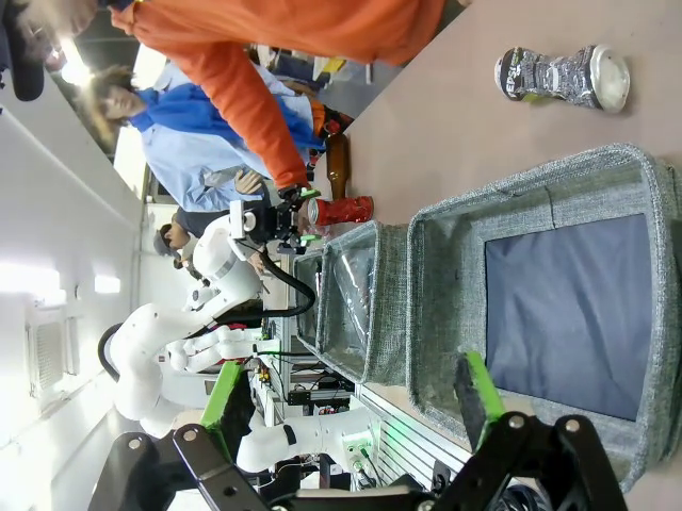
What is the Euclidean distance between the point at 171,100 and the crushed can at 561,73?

122.8 cm

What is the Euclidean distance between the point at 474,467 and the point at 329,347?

66.5 cm

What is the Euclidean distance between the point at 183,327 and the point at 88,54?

552.3 cm

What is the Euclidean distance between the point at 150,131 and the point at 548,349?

134.8 cm

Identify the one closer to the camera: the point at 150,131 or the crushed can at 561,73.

the crushed can at 561,73

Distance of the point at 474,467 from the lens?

8.0 cm

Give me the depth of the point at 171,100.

114.1 cm

